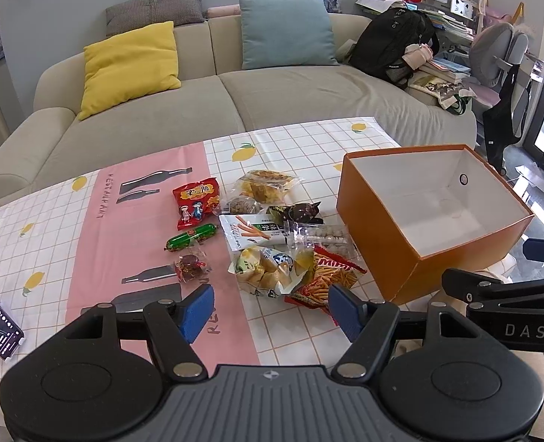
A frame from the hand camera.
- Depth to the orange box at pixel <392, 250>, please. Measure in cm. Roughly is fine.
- ~32 centimeters
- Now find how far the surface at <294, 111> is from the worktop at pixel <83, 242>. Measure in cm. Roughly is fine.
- ~66 centimeters
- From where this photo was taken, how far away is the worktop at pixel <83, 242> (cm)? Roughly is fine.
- ~45 centimeters
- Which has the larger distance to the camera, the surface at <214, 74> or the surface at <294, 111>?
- the surface at <214, 74>
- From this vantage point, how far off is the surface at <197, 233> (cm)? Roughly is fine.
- ~43 centimeters
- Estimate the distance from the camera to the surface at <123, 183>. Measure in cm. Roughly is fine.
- ~57 centimeters
